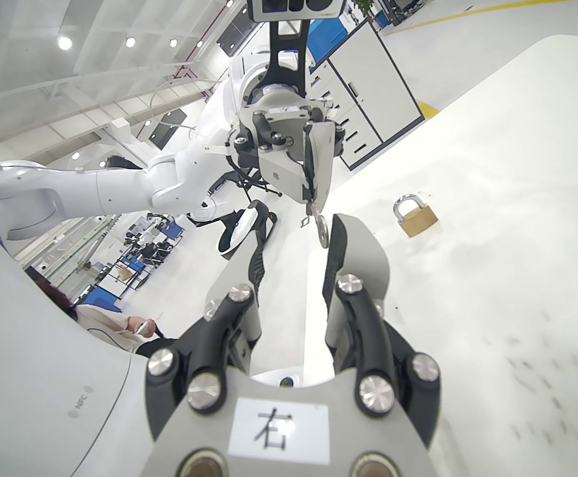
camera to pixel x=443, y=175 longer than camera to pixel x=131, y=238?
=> No.
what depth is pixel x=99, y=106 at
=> Around 473 centimeters.
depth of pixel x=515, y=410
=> Around 16 centimeters.
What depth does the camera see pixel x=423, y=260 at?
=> Around 29 centimeters.
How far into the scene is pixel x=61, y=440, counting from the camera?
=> Around 25 centimeters.
